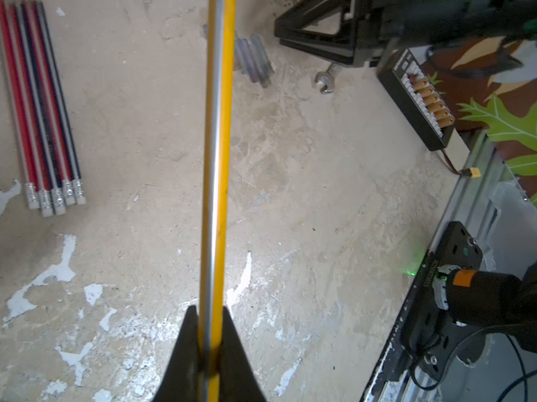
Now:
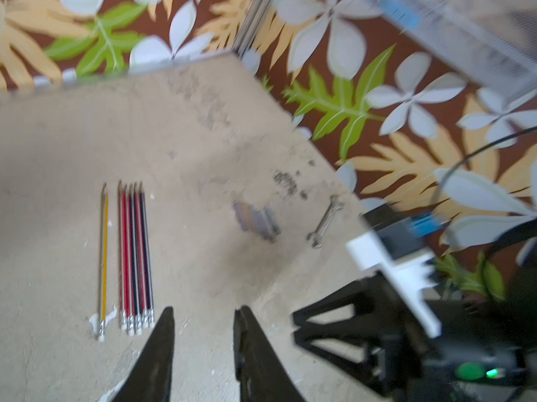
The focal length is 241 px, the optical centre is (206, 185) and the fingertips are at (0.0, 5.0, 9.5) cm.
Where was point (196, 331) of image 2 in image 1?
[153, 205]
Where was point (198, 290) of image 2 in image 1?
[152, 153]
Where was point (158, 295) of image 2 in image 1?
[89, 162]
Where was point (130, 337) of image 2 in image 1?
[48, 218]
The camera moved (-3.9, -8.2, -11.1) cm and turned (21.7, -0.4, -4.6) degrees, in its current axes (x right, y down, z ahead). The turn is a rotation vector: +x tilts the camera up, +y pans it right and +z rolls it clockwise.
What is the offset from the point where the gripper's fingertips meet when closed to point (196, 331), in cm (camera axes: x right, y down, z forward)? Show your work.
Match in image 1: (153, 205)
Lens distortion: small
Without the rotation = (153, 205) rotated by (-21.7, 0.4, 4.6) degrees = (144, 300)
Disparity in x = 144 - 196 = -52 px
Pixels from centre = 144 - 206 = -62 px
Depth = (focal length * move right - pixels from centre * move ahead) / disparity = (241 * (-3.9) - (-62) * (-11.1)) / (-52) = (-939.9 - 688.2) / (-52) = -1628.1 / (-52) = 31.3 cm
Right of the camera ~ -1.2 cm
Down from the camera ~ 17.9 cm
From the fingertips = (right, down, depth) - fingertips = (-1.2, 17.9, 31.3) - (0.0, 5.0, 9.5) = (-1.2, 12.9, 21.8) cm
Between the fingers? no
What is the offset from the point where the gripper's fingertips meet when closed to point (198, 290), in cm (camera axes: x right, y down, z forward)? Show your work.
Match in image 1: (152, 153)
Lens distortion: small, but non-square pixels can throw off triangulation
Depth ~ 33.2 cm
Right of the camera ~ -1.1 cm
Down from the camera ~ 13.6 cm
From the fingertips = (right, down, depth) - fingertips = (-1.1, 13.6, 33.2) - (0.0, 5.0, 9.5) = (-1.1, 8.6, 23.7) cm
Between the fingers? no
